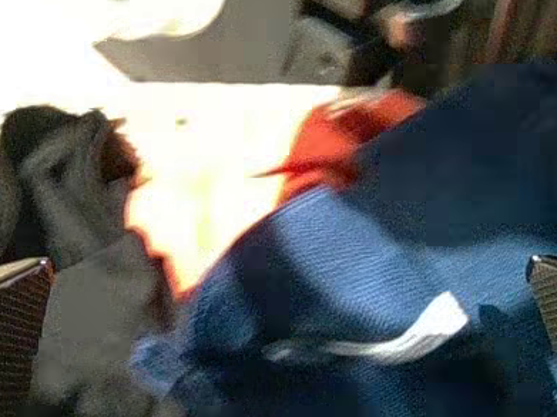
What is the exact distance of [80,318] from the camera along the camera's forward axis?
0.212 m

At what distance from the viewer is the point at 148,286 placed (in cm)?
21.6

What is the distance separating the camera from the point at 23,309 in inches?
3.54

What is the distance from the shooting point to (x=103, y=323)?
0.211 metres

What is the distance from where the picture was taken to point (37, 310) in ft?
0.317

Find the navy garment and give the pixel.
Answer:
[445,309]

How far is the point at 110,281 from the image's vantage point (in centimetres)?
21.7

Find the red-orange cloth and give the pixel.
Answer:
(358,124)
